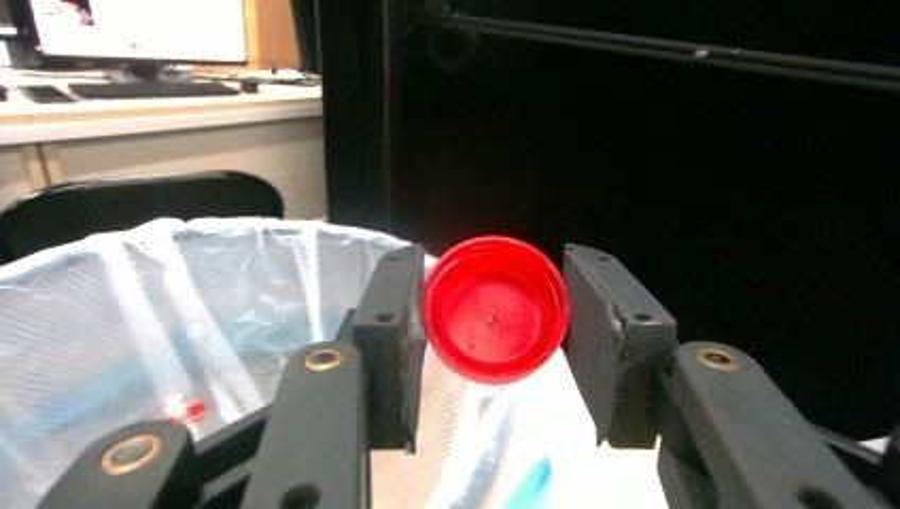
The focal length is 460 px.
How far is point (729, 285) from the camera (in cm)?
114.8
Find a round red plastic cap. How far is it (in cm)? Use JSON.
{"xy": [495, 306], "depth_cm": 10.4}
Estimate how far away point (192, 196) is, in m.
0.809
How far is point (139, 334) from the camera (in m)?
0.261
